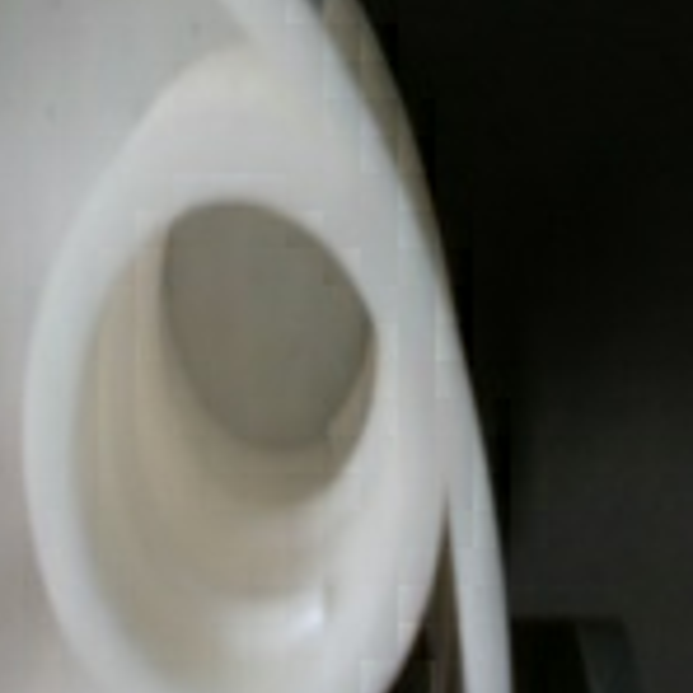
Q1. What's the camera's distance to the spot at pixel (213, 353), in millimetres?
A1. 79 millimetres

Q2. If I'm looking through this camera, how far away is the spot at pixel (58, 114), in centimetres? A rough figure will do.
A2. 7 centimetres

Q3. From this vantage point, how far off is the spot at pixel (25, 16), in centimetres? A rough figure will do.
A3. 7 centimetres

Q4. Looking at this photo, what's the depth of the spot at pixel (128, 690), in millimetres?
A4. 77 millimetres

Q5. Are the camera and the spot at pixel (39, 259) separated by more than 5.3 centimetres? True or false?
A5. true

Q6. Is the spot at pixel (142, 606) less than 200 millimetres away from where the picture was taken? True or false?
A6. true

